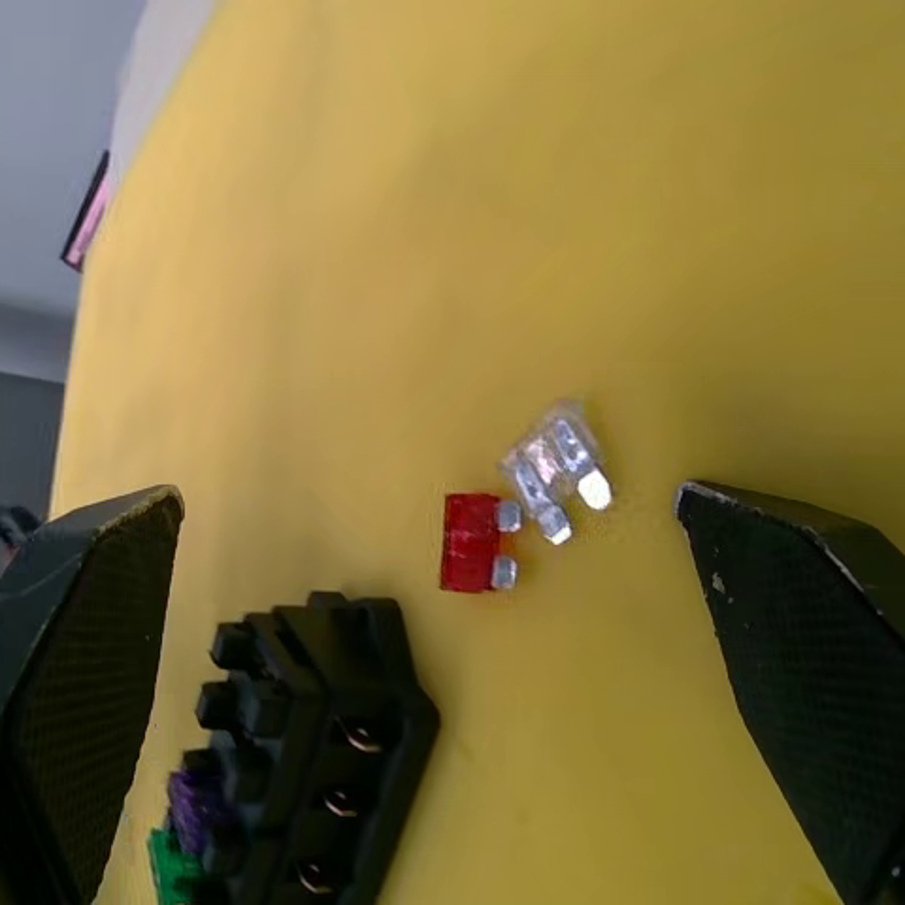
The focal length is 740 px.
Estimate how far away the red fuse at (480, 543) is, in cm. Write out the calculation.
Real size ≈ 1.7 cm
Edges: (479, 590), (483, 494)
Size in pixels = √((483 - 479)² + (590 - 494)²) = 96 px
Depth = focal length × real size / size in pixels = 740 × 1.7 / 96 = 13.1 cm
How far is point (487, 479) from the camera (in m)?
0.144
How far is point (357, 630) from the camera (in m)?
0.159
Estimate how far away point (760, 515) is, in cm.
8.0
